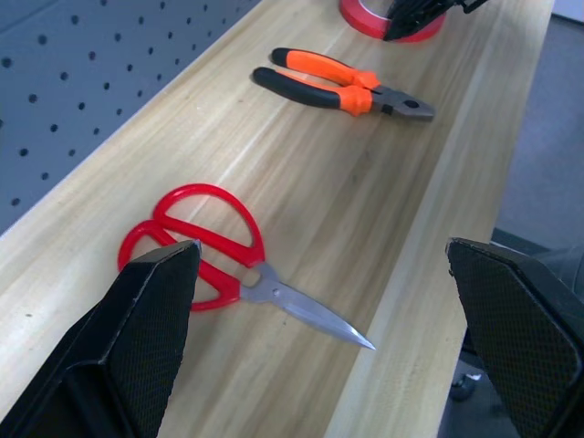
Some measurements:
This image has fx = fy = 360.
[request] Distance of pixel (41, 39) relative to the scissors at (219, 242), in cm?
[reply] 15 cm
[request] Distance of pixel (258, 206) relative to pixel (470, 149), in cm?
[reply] 19 cm
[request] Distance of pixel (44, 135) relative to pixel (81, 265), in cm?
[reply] 9 cm
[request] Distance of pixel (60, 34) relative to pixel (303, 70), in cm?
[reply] 19 cm
